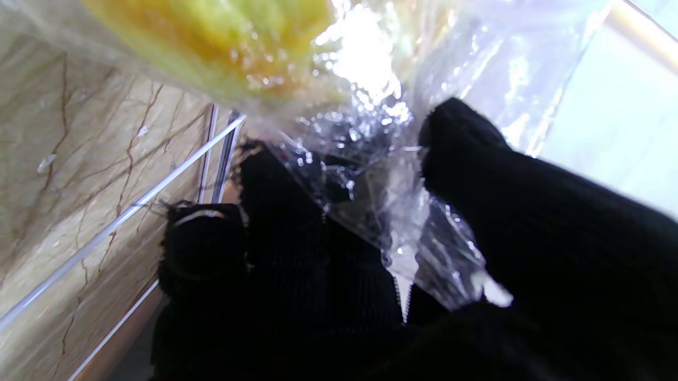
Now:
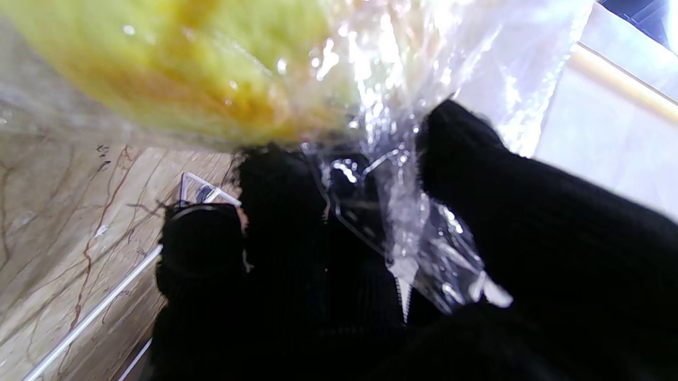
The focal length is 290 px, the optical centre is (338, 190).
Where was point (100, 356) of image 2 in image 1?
[133, 265]
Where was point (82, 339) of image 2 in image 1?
[120, 242]
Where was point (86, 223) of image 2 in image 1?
[132, 118]
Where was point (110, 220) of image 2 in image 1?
[150, 123]
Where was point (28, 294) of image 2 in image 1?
[81, 179]
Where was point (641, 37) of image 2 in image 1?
out of view
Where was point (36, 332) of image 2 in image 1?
[85, 221]
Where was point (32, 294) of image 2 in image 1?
[84, 180]
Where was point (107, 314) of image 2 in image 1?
[142, 223]
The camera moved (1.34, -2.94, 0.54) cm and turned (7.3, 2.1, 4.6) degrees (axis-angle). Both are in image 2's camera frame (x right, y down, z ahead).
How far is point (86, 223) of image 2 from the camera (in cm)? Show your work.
In image 1: (132, 118)
Lens distortion: small
With the camera's turn undone = (132, 118) rotated by (-7.3, -2.1, -4.6) degrees = (116, 172)
Parallax in y = 172 - 223 = -51 px
Pixels from centre = 172 - 190 = -18 px
Depth = (focal length * move down - pixels from centre * move ahead) / parallax = (290 * (-2.94) - (-18) * 0.54) / (-51) = (-852.6 - (-9.72)) / (-51) = -842.88 / (-51) = 16.5 cm
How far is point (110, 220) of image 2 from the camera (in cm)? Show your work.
In image 1: (150, 123)
Lens distortion: small
With the camera's turn undone = (150, 123) rotated by (-7.3, -2.1, -4.6) degrees = (135, 175)
Parallax in y = 175 - 220 = -45 px
Pixels from centre = 175 - 190 = -15 px
Depth = (focal length * move down - pixels from centre * move ahead) / parallax = (290 * (-2.94) - (-15) * 0.54) / (-45) = (-852.6 - (-8.1)) / (-45) = -844.5 / (-45) = 18.8 cm
